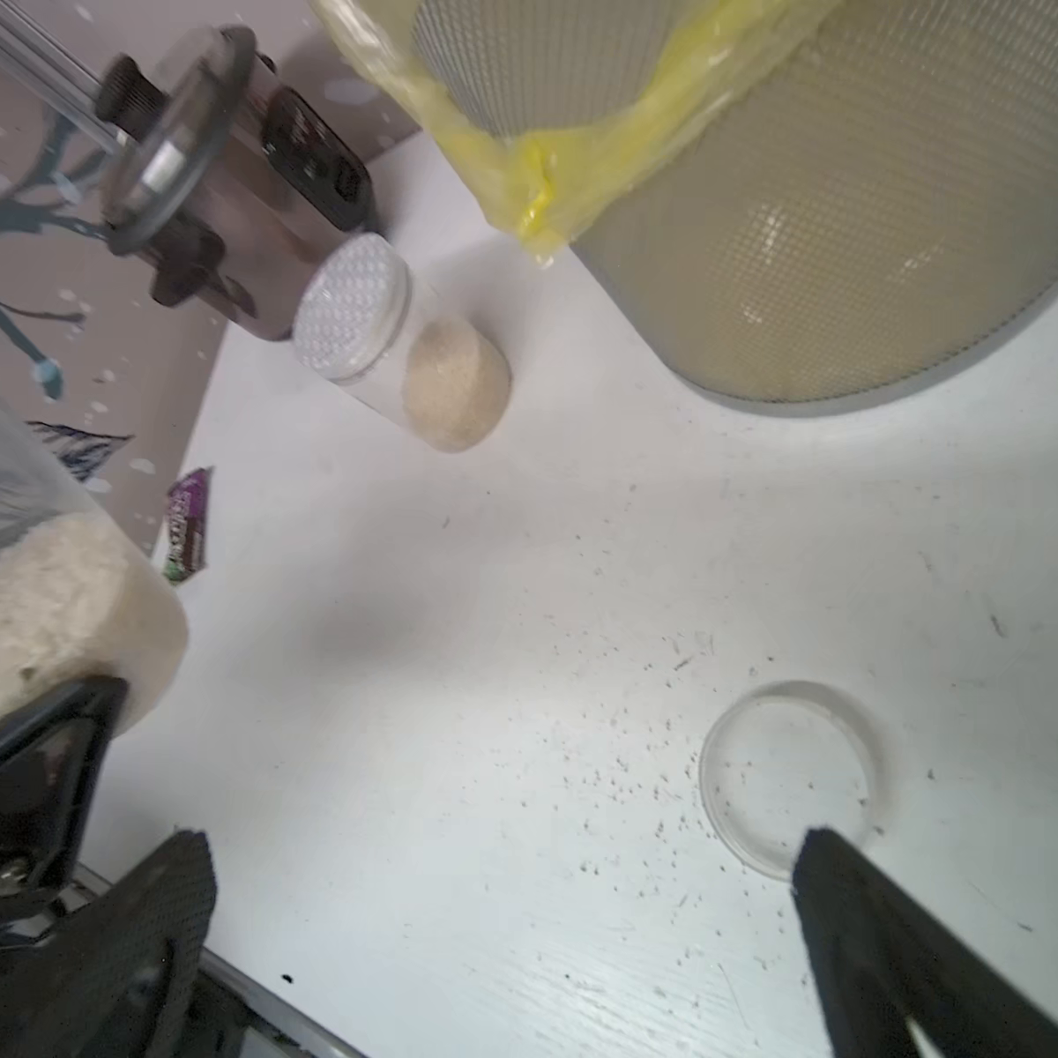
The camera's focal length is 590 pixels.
The jar seen at column 381, row 336 is staying where it is; to get the yellow bag seen at column 546, row 178 there, must it go farther from the camera or closer to it? Format: JSON
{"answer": "farther"}
With the yellow bag seen at column 546, row 178 as the goal, is the required motion of the jar seen at column 381, row 336 to the left or to the right in the image? Format: JSON
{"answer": "right"}
Would a 12 centimeters gap between the fingers be wide enough for the jar seen at column 381, row 336? Format: JSON
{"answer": true}
